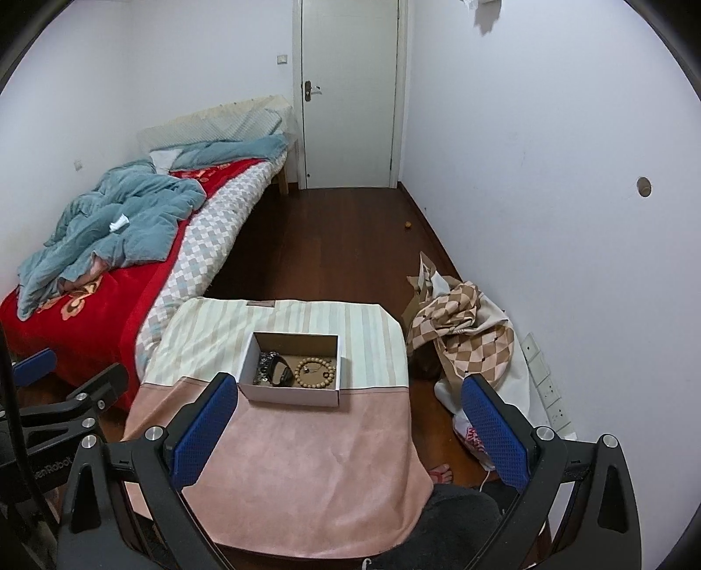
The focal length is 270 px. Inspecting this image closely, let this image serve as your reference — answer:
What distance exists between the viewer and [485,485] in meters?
0.66

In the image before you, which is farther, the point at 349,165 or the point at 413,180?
the point at 349,165

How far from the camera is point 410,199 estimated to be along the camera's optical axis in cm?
214.2

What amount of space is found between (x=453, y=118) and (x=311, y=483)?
1.64 meters

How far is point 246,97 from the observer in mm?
1714

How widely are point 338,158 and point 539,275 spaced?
2066mm

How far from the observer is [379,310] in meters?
0.65

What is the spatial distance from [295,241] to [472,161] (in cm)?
118.5

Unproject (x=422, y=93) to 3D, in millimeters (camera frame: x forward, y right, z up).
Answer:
(1499, 540, 1483)

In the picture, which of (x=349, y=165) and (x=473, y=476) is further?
(x=349, y=165)

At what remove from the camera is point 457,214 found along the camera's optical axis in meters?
1.33

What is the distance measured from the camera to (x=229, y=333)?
1.940ft

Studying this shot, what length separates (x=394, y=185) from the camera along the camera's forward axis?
2465 millimetres

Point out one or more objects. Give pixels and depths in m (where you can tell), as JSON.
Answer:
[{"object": "open cardboard box", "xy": [334, 351]}, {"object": "bed", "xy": [100, 298]}, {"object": "pink cloth", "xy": [297, 456], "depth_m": 0.406}, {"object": "black band", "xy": [280, 371]}, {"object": "wooden bead bracelet", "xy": [315, 373]}]

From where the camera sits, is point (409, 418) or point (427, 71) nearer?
point (409, 418)

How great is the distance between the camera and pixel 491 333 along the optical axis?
829 mm

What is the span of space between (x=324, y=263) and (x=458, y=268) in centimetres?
75.6

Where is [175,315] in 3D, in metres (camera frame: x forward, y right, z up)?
(0.625, -0.470, -0.048)
